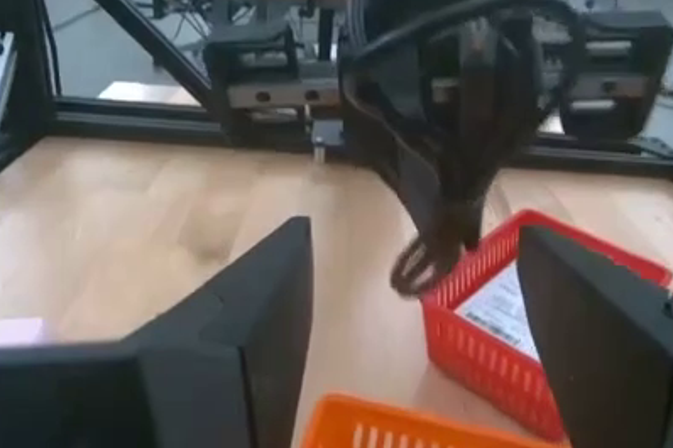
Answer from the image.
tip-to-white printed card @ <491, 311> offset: Right: 59 mm, down: 159 mm, forward: 204 mm
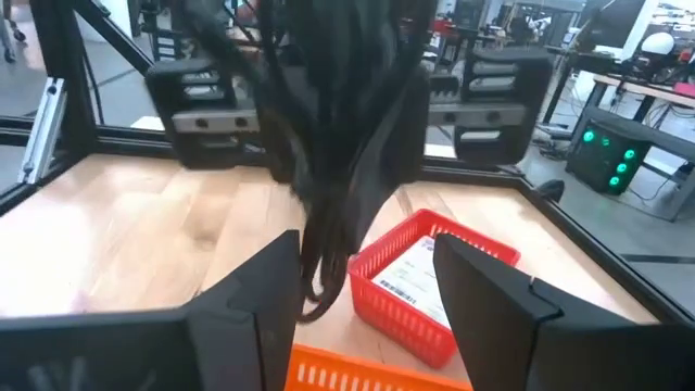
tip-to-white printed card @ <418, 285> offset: Right: 56 mm, down: 138 mm, forward: 184 mm
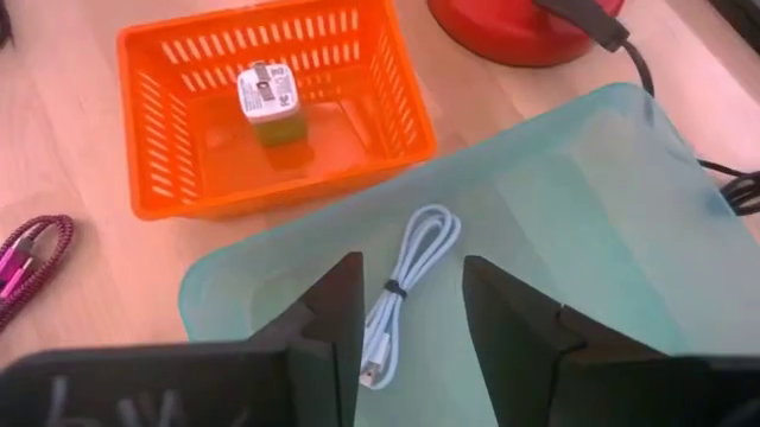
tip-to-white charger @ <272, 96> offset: Left: 73 mm, up: 40 mm, forward: 139 mm
